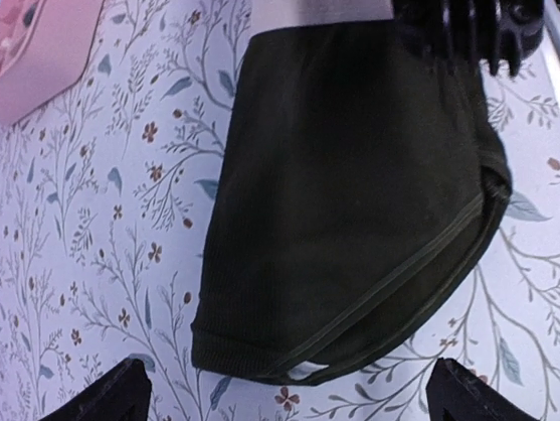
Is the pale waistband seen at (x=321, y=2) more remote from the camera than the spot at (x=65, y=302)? No
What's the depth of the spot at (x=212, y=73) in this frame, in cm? 23.3 centimeters
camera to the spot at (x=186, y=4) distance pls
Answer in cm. 25.9 centimeters
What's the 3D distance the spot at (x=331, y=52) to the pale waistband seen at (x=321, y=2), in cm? 4.1 centimeters
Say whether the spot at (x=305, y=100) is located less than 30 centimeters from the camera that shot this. Yes
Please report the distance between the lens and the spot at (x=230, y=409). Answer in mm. 194 millimeters
